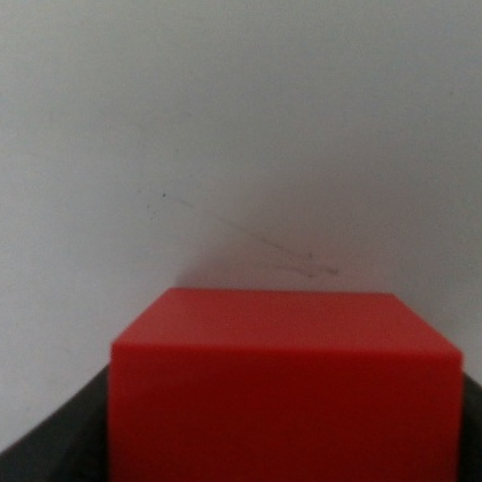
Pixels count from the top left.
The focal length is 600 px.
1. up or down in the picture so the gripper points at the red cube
up
